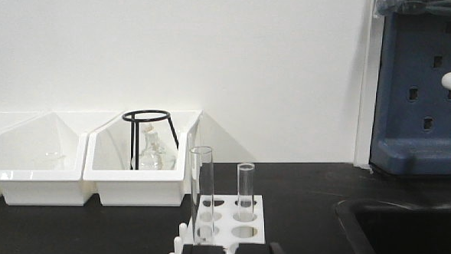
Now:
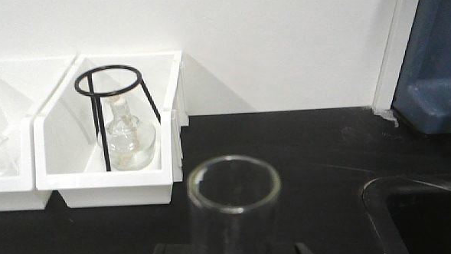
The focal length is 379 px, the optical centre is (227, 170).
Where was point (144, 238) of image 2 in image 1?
[157, 222]
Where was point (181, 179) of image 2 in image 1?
[190, 192]
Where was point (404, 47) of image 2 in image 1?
[372, 113]
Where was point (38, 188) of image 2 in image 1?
[84, 179]
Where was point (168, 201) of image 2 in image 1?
[179, 204]
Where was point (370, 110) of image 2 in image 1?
[352, 164]
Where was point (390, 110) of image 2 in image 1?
[367, 164]
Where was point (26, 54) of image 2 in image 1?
[89, 108]
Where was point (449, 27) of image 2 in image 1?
[404, 96]
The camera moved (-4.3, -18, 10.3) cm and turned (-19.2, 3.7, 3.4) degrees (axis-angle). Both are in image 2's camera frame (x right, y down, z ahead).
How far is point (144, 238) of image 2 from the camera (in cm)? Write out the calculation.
In image 1: (157, 222)
Lens distortion: small
With the camera's turn undone = (157, 222) rotated by (19.2, -3.7, -3.4) degrees = (130, 98)
Shift in y = 98 - 238 = -140 px
Pixels from centre = 98 - 170 = -72 px
Depth = (focal length · move down - pixels from centre · move ahead) / shift = (379 · (-18) - (-72) · 10.3) / (-140) = (-6822 - (-741.6)) / (-140) = -6080.4 / (-140) = 43.4 cm
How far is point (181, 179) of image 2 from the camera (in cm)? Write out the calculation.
In image 1: (190, 192)
Lens distortion: small
With the camera's turn undone = (190, 192) rotated by (19.2, -3.7, -3.4) degrees = (161, 65)
Shift in y = 65 - 179 = -114 px
Pixels from centre = 65 - 170 = -105 px
Depth = (focal length · move down - pixels from centre · move ahead) / shift = (379 · (-18) - (-105) · 10.3) / (-114) = (-6822 - (-1081.5)) / (-114) = -5740.5 / (-114) = 50.4 cm
